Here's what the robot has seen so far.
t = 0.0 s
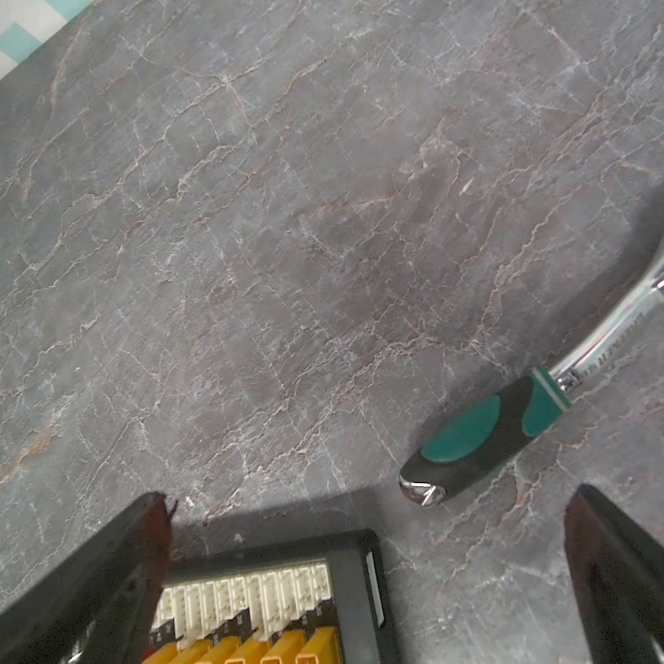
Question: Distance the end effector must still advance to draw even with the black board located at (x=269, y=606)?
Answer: Approximately 0.8 inches.

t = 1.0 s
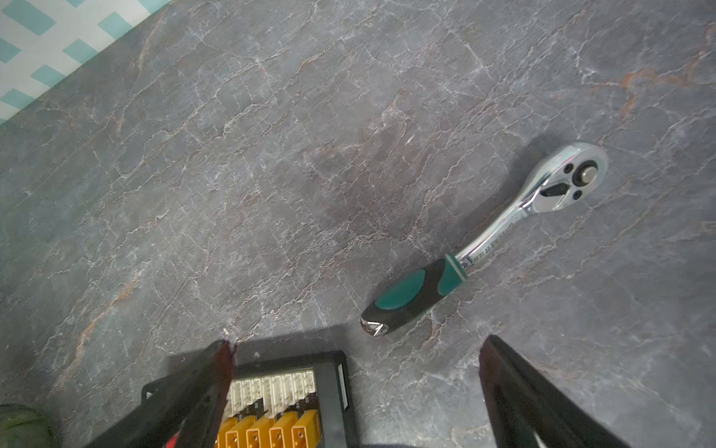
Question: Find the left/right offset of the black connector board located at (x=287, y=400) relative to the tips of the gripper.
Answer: Best guess: 1.5 inches left.

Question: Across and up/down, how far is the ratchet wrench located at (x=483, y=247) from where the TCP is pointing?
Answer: Roughly 2.8 inches right and 0.5 inches up.

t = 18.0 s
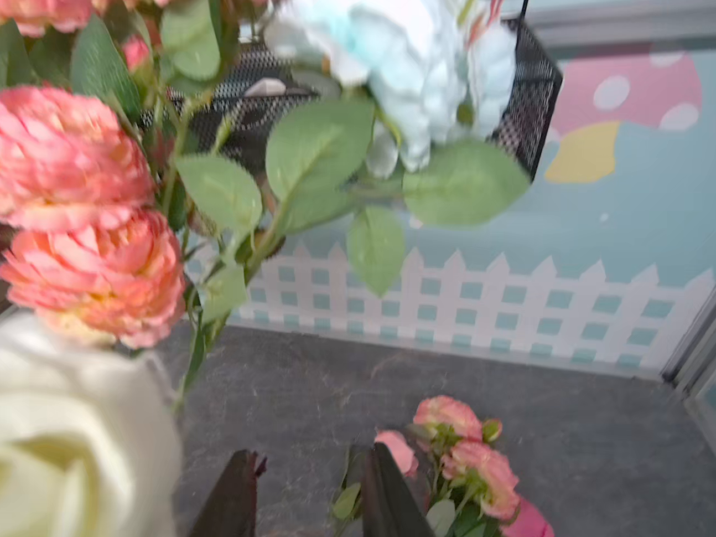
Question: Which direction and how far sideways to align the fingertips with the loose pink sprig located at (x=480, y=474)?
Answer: My estimate is 7.3 inches right.

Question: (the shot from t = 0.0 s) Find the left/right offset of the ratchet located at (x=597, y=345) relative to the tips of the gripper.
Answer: That's 3.0 inches right.

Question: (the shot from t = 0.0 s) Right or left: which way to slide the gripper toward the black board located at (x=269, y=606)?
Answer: Should be left.

